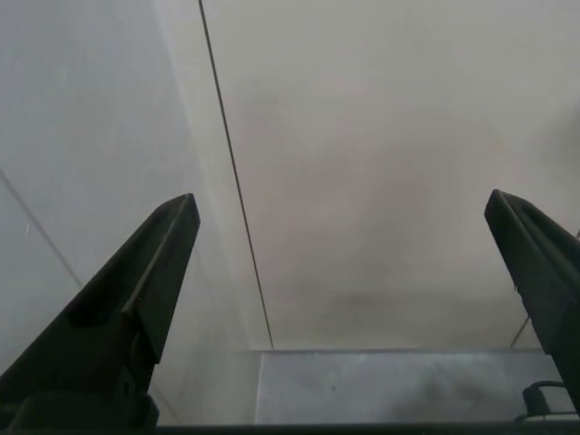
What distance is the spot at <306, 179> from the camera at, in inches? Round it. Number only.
15
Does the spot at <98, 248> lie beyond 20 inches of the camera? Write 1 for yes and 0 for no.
0
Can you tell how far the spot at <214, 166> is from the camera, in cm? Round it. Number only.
38
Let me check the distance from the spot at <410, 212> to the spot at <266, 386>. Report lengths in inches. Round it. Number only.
18
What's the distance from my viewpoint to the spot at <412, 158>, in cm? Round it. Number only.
37
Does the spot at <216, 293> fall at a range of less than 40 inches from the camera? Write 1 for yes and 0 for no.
1
